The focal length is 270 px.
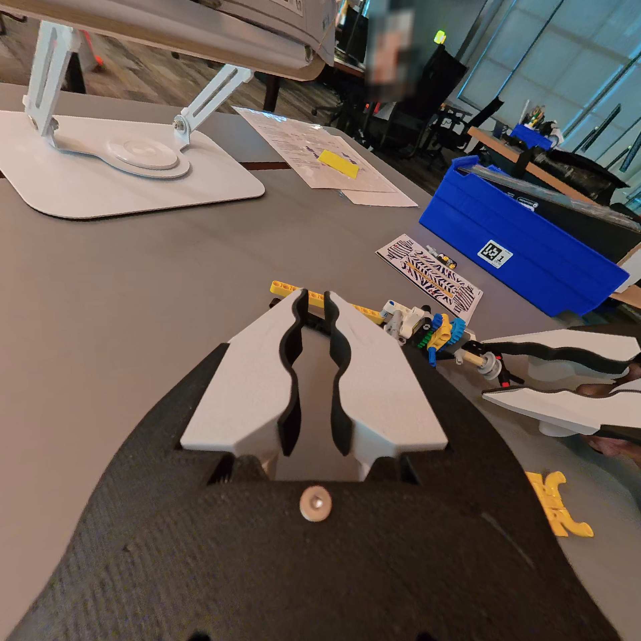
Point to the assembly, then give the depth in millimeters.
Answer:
[433,333], 205 millimeters

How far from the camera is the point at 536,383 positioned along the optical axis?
0.975ft

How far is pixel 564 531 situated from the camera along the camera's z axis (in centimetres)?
19.2

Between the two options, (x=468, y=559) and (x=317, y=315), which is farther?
(x=317, y=315)

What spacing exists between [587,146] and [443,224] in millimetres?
2837

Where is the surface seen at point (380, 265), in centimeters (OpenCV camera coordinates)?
(7.5, -7.0, 33.9)

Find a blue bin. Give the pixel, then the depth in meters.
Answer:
(520,242), 0.401 meters

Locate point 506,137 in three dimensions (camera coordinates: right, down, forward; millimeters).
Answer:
(1196, -1181, 1732)

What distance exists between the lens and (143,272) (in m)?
0.204

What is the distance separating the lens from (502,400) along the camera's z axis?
7.87 inches

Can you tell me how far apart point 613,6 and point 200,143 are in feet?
25.220

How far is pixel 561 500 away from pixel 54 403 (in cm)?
33.8

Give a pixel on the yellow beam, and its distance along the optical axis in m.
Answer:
[280, 286], 0.221 m

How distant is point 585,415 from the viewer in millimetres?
177

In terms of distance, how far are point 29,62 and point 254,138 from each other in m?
2.501

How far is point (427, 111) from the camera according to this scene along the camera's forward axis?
6.929 feet

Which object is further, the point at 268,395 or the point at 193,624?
the point at 268,395

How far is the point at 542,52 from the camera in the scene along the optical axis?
15.742ft

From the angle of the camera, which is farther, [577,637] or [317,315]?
[317,315]

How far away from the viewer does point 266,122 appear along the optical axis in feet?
1.696
